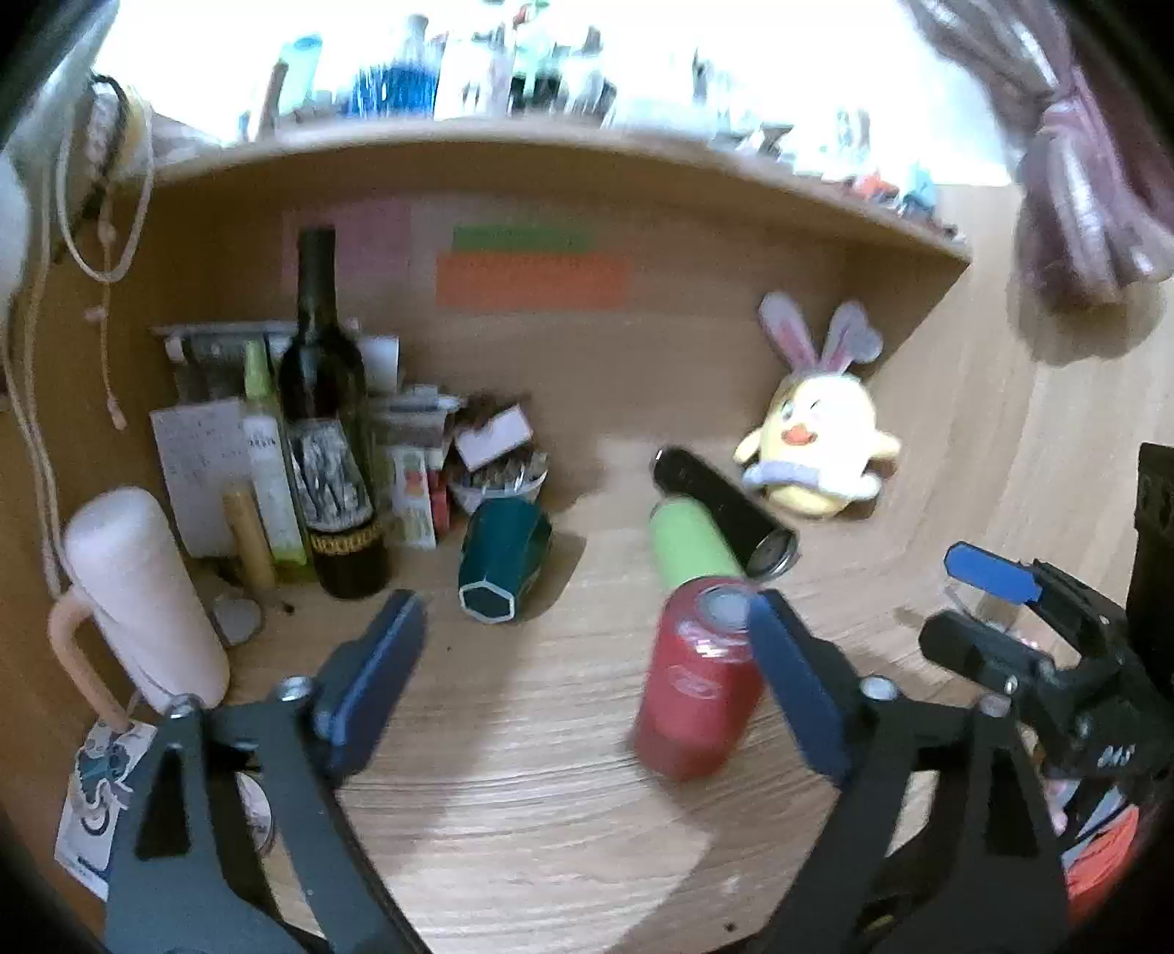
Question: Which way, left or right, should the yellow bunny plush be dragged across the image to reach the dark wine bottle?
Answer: left

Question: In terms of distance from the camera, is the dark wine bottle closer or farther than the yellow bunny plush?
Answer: closer

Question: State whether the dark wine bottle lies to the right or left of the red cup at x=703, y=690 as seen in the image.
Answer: left

